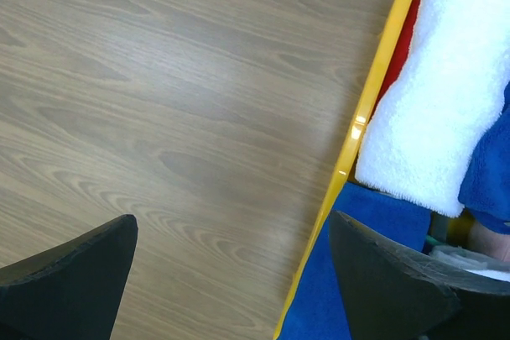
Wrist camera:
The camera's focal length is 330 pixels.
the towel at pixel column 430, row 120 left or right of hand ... right
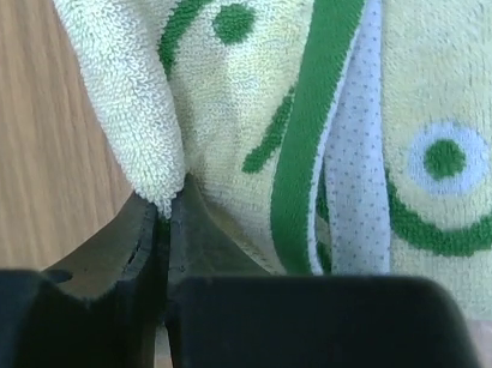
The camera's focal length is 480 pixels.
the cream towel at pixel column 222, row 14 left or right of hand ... right
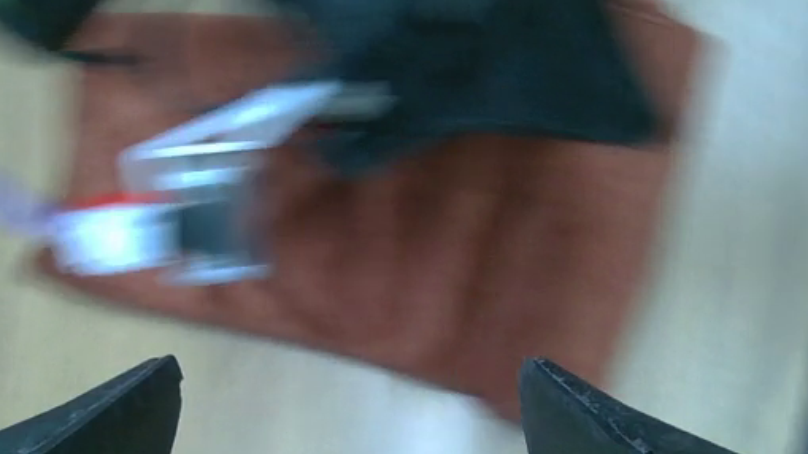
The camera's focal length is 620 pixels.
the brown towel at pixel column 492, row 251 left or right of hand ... right
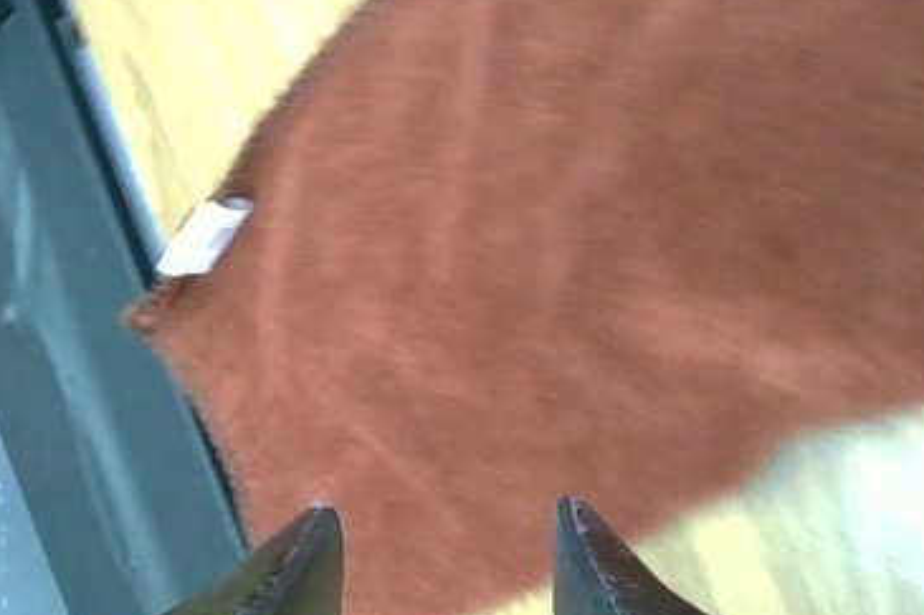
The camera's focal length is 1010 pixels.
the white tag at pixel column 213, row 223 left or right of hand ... left
